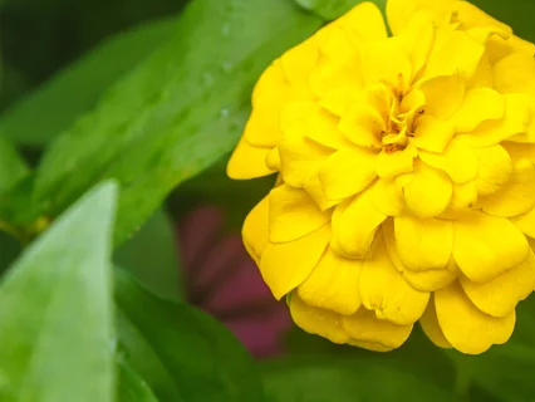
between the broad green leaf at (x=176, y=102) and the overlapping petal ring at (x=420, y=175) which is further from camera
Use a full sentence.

When the broad green leaf at (x=176, y=102) and the overlapping petal ring at (x=420, y=175) are compared by camera distance, the farther is the broad green leaf.

